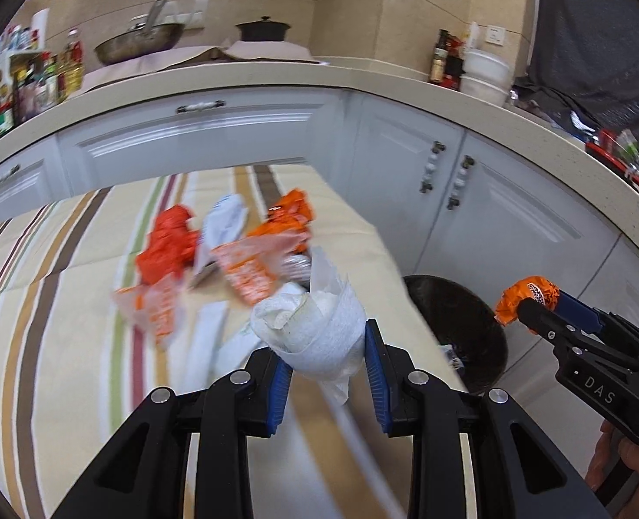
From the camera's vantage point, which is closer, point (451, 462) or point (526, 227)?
point (451, 462)

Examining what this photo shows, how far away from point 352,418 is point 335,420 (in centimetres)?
1.1

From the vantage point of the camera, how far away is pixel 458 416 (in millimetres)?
61

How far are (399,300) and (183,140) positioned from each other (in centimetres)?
61.2

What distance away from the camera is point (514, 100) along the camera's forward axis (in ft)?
2.121

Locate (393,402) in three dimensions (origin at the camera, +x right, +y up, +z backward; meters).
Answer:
(0.022, -0.043, -0.071)

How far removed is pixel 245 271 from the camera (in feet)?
0.659

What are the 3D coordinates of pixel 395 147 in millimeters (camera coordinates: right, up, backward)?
(181, 273, -594)

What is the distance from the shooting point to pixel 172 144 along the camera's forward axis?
1.770 feet

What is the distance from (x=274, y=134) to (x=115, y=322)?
2.052 ft

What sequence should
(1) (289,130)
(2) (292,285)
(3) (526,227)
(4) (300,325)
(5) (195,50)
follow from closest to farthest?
(4) (300,325) < (2) (292,285) < (3) (526,227) < (5) (195,50) < (1) (289,130)

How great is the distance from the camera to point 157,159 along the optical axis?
54.1 centimetres

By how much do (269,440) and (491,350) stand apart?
0.465 meters

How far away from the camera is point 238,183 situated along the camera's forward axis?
367 mm

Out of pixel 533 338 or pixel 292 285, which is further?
pixel 533 338

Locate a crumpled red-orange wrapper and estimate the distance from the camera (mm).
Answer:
[167,246], 198 mm

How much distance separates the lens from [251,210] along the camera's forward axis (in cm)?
31.2

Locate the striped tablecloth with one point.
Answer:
[70,285]

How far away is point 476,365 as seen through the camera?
0.429 m
